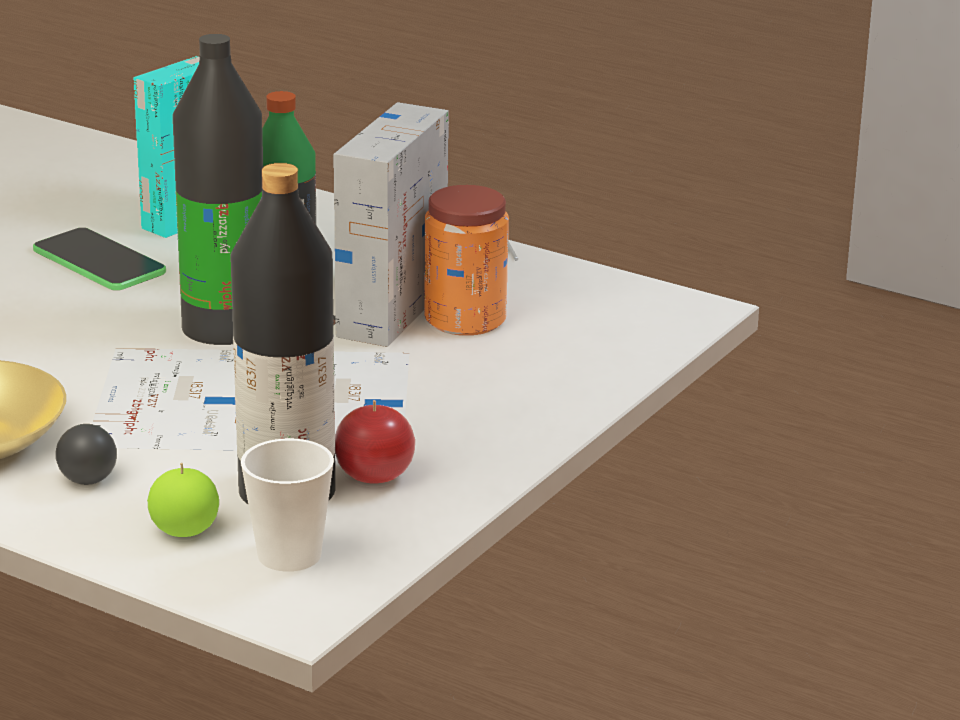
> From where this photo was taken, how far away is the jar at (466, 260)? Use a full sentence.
Relative to the camera, the jar at (466, 260) sits at a depth of 2.40 m.
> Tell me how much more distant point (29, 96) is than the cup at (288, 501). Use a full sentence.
Behind the cup at (288, 501), at a greater camera distance, sits point (29, 96), by 2.92 m.
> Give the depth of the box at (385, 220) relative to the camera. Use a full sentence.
In this image, the depth of the box at (385, 220) is roughly 2.36 m.
